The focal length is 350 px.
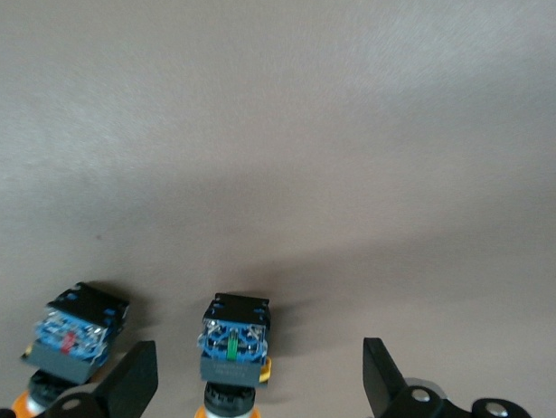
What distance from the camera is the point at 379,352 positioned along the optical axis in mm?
132

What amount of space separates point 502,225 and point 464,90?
76 millimetres

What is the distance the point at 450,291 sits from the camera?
0.652 ft

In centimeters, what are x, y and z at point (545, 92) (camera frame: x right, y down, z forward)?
(13.3, -5.8, 17.2)

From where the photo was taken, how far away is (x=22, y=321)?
21.5 centimetres

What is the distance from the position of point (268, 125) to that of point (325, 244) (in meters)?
0.071

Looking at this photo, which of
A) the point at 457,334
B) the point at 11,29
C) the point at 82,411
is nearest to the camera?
the point at 82,411

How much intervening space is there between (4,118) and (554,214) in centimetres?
29.7

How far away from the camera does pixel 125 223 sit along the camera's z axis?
0.644ft

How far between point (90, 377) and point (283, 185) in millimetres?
156

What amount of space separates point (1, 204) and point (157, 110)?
0.345 ft

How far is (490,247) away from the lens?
19.2cm

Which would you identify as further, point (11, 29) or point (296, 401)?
point (296, 401)

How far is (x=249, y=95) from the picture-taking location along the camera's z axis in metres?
0.178

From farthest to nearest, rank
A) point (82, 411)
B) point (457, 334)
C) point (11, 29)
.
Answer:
point (457, 334) > point (11, 29) > point (82, 411)

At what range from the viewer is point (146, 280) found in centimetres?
20.5

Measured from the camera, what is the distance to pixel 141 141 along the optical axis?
18.5 cm

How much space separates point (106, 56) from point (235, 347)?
6.36 inches

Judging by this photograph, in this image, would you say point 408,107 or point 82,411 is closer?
point 82,411

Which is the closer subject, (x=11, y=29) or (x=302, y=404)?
(x=11, y=29)

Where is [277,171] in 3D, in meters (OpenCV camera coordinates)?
(0.000, -0.020, 0.186)

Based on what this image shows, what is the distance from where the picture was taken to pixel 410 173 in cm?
18.4

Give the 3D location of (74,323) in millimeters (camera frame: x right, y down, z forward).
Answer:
(-107, 60, 183)
